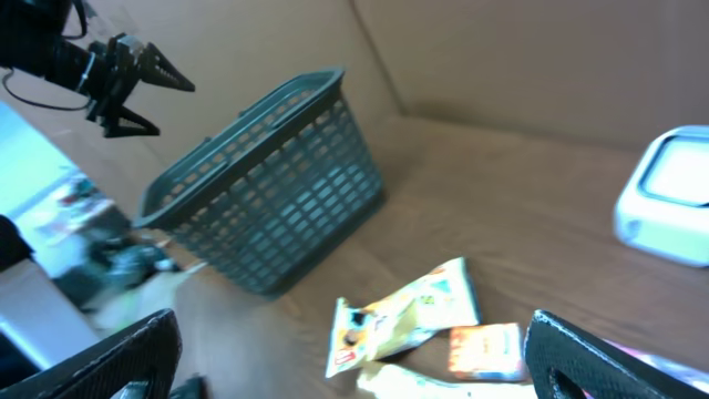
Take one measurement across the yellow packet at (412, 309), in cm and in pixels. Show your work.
Physical span ≈ 19.2 cm
Endpoints: (330, 339), (471, 289)
Span in pixels = √((471 − 330)² + (339 − 289)²) = 150 px
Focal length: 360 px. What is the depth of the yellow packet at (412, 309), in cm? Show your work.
Distance from the camera = focal length × physical span ÷ span in pixels = 360 × 19.2 ÷ 150 = 46.1 cm
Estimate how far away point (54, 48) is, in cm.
41.6
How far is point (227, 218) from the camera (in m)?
0.579
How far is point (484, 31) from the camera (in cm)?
62.9
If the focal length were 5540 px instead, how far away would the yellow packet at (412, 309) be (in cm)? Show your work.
Distance from the camera = focal length × physical span ÷ span in pixels = 5540 × 19.2 ÷ 150 = 709.1 cm
